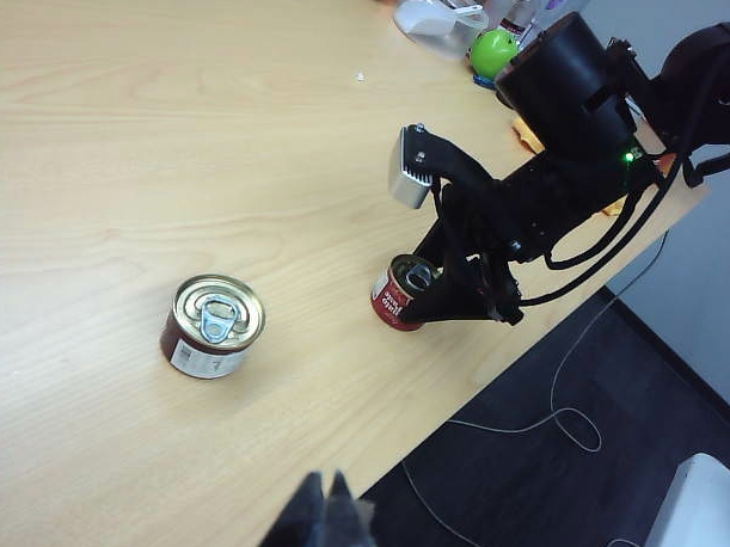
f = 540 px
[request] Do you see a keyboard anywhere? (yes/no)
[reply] No
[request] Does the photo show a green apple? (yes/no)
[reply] Yes
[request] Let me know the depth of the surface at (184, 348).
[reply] 31.7cm
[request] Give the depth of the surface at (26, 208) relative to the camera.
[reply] 36.3cm
